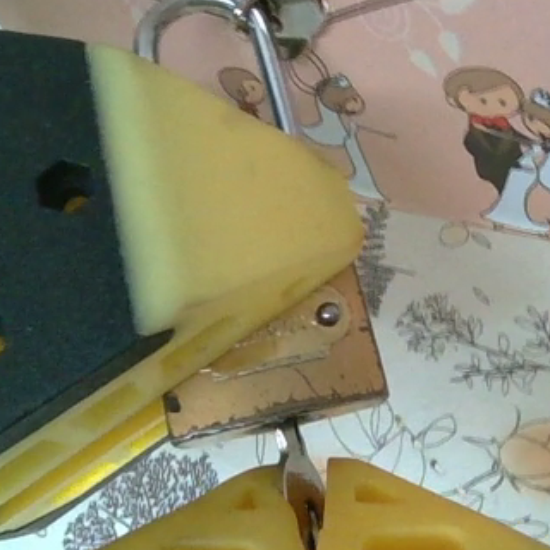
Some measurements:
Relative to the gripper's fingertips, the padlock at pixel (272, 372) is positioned 5 mm left, 21 mm up and 2 mm forward.
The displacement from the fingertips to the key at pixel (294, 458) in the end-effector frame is 2 mm left, 9 mm up and 1 mm back.
